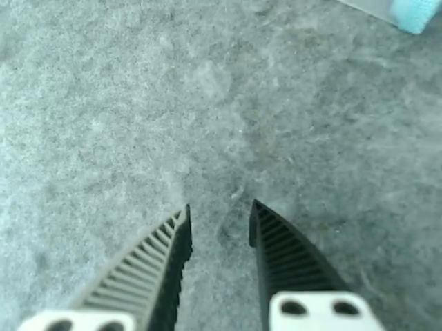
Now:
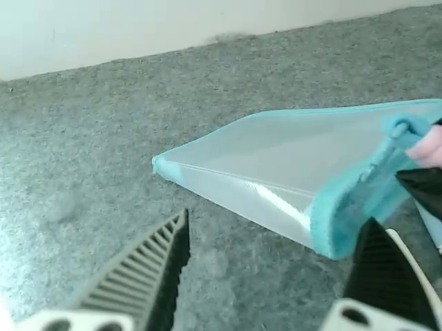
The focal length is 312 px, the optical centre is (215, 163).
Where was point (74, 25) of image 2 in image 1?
out of view
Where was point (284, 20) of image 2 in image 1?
out of view
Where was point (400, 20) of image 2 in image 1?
out of view
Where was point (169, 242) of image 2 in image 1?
on the gripper
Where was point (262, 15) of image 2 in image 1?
out of view
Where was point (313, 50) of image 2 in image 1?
out of view
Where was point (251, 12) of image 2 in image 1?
out of view
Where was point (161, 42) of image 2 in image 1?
out of view
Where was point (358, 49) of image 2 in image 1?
out of view
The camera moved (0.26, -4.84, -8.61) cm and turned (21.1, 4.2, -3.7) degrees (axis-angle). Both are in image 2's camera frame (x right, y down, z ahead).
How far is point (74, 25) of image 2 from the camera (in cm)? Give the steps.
Match in image 1: out of view, so can't triangulate
Estimated depth ≈ 35.3 cm
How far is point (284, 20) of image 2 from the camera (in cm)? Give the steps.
Match in image 1: out of view, so can't triangulate
Estimated depth ≈ 34.6 cm
